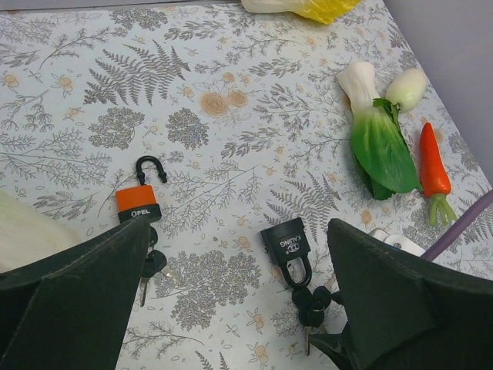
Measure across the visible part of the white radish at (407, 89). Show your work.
True span ~ 5.9 cm
Endpoints: (395, 77), (419, 100)
Span in the image = sqrt((419 - 395)**2 + (100 - 77)**2) = 33 px
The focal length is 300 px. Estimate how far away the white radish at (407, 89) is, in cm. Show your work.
Depth = focal length * true span / span in the image = 300 * 5.9 / 33 = 53.6 cm
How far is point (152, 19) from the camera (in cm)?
45.2
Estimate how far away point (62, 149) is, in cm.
35.2
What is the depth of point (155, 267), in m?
0.338
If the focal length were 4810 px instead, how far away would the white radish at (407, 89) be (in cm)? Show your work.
Depth = focal length * true span / span in the image = 4810 * 5.9 / 33 = 860.0 cm
